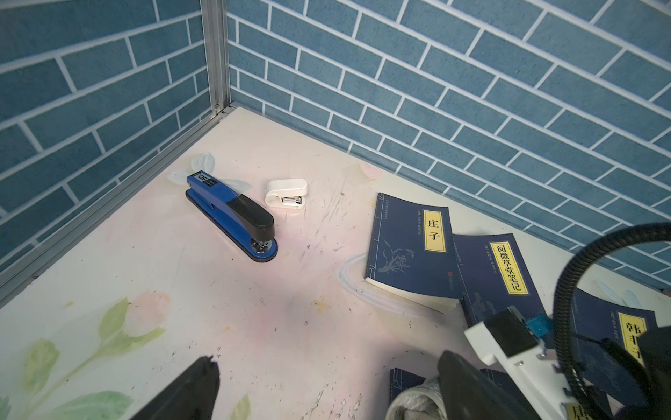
Operator: The small white stapler at pixel x=286, y=192: left or right of the hand?
Robot: Left.
Operator: The gripper needs to line up with the blue stapler at pixel x=231, y=214; what side-to-side move does that take?
Robot: 0.121 meters left.
Operator: How far must the jaws travel forward to reach the level of the small white stapler at pixel x=286, y=192?
Robot: Approx. 0.275 meters.
Operator: Suppose you drive the end effector forward by 0.4 meters. Would you still come up short of the blue stapler at pixel x=231, y=214? (yes/no)
Robot: No.
